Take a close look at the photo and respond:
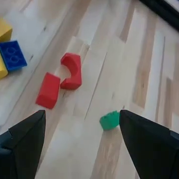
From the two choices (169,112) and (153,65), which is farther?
(153,65)

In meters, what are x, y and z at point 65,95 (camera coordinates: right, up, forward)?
(-0.044, -0.011, 0.293)

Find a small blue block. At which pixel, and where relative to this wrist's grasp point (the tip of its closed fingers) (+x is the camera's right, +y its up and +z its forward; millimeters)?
(12, 54), offset (-117, 75, 133)

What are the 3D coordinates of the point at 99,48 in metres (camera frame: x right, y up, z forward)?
(0.022, 0.094, 0.381)

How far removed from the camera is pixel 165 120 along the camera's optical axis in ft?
1.348

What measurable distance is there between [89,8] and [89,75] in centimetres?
19.4

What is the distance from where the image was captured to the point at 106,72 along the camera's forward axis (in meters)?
0.365

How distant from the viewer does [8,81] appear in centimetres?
24.6

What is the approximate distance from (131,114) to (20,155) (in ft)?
0.221

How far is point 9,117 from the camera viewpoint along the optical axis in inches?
9.01

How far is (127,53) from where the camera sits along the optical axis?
0.427 metres

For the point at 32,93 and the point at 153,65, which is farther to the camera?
the point at 153,65

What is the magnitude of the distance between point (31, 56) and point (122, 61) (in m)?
0.222

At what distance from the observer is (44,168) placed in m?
0.231

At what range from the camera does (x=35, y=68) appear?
28.0 cm

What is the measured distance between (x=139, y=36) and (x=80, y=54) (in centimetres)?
22.4

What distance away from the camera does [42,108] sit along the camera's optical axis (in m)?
0.262

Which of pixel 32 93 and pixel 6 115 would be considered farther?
pixel 32 93
